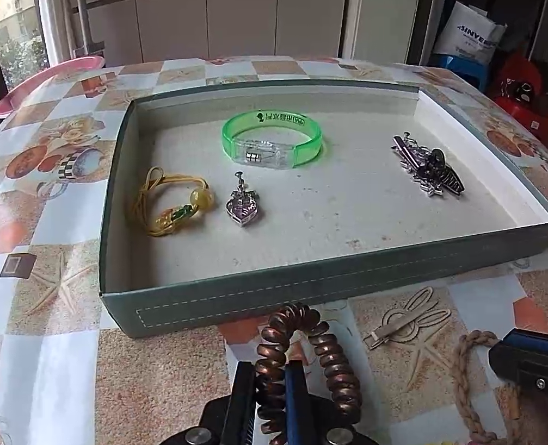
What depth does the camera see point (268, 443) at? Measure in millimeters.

113

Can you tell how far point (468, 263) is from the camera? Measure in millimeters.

174

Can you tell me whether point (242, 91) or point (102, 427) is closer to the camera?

point (102, 427)

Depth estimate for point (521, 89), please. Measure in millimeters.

1444

